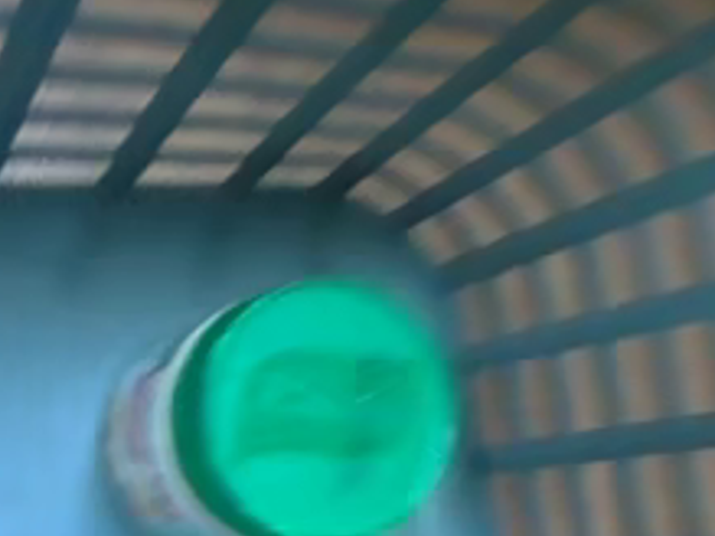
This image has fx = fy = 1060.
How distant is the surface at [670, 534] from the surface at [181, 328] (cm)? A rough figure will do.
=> 16 cm
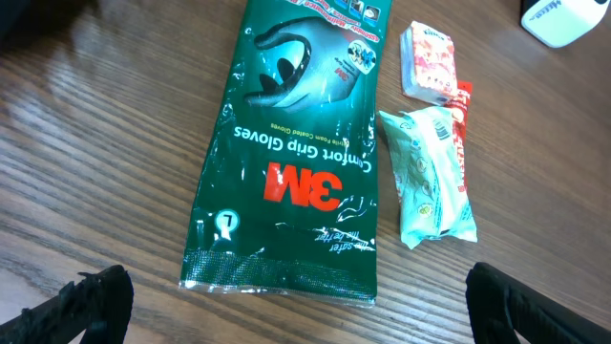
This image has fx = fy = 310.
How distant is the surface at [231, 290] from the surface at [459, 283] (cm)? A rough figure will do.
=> 21 cm
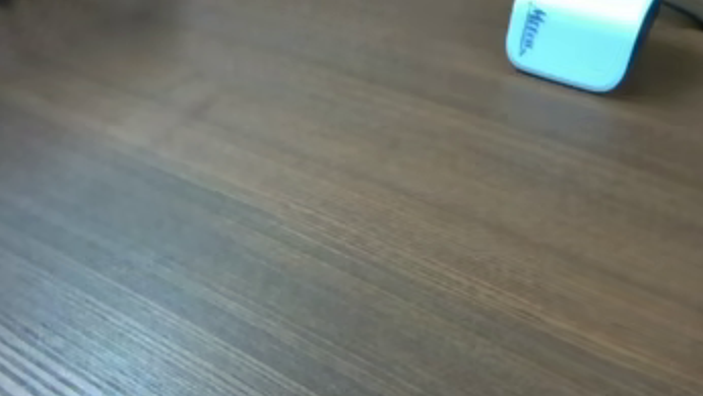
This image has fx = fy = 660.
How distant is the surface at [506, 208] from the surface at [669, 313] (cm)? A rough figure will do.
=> 10 cm
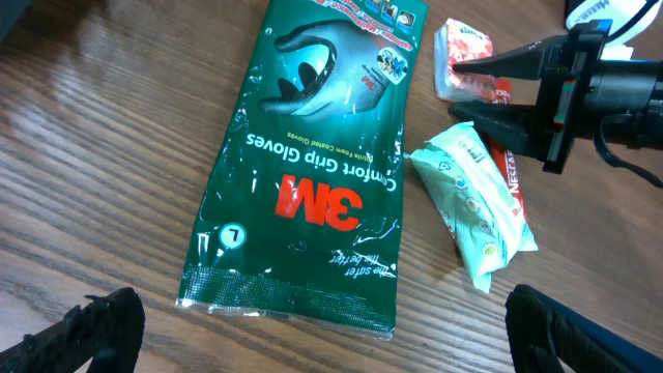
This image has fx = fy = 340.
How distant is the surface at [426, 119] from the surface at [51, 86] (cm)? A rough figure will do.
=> 27 cm
